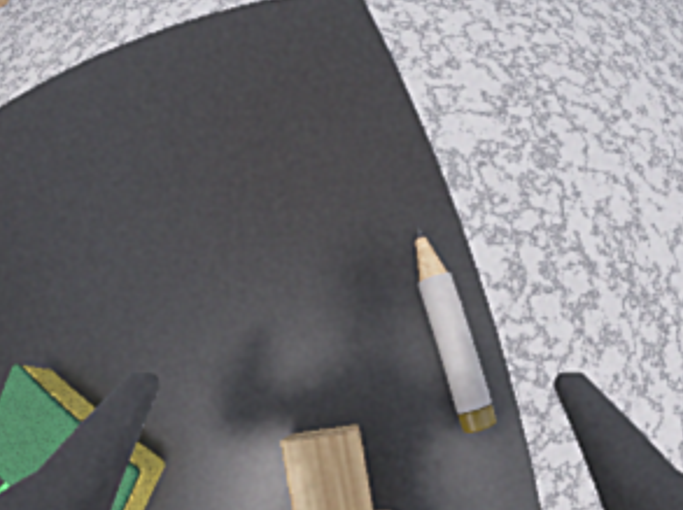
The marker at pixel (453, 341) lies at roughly one hundred sixty-four millimetres from the camera.
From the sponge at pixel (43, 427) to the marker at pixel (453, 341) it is one hundred eighty-eight millimetres.
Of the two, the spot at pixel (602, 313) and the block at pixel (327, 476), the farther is the spot at pixel (602, 313).
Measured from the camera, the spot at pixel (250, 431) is one hundred sixty-seven millimetres away.
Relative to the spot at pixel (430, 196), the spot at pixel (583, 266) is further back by eight hundred nineteen millimetres.
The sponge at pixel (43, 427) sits one hundred thirty-eight millimetres from the camera.
